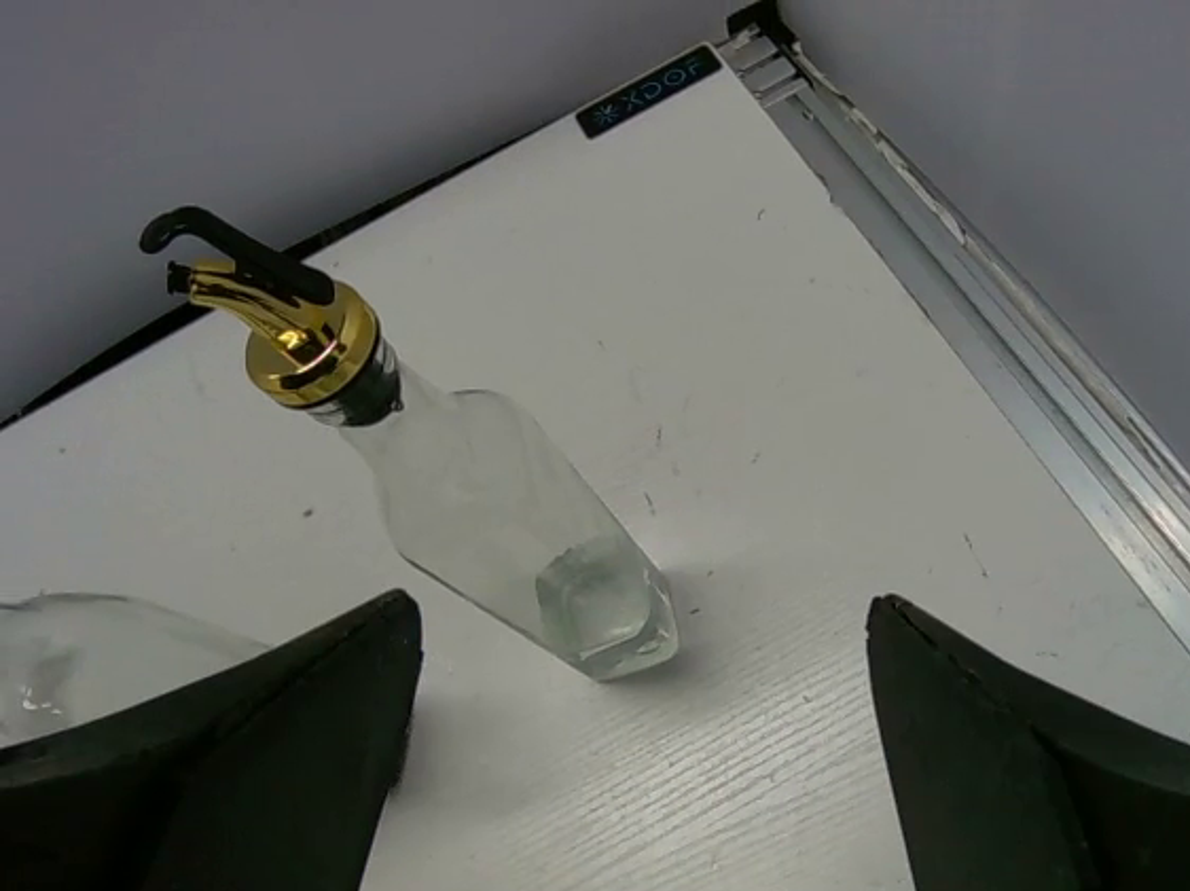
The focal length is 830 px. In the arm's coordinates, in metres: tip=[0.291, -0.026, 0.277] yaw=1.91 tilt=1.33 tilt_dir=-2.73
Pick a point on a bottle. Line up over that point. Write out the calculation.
Bottle: at (488, 508)
Where the gripper would land: (821, 793)
Offset right in the image ≈ -0.083 m
Offset up in the image ≈ 0.069 m
Image right, in the arm's axes = (cos(yaw), sin(yaw)) = (cos(1.91), sin(1.91)) = (-0.333, 0.943)
Image up, in the arm's axes = (-sin(yaw), cos(yaw)) = (-0.943, -0.333)
Move = offset right * image right + offset up * image up = -0.083 * (-0.333, 0.943) + 0.069 * (-0.943, -0.333) = (-0.037, -0.101) m
Target = tip + move = (0.291, -0.026) + (-0.037, -0.101) = (0.254, -0.127) m
Length of the move = sqrt((-0.037)^2 + (-0.101)^2) = 0.108 m
Lined up before moving (within 0.02 m)? 0.108 >= 0.02, so no
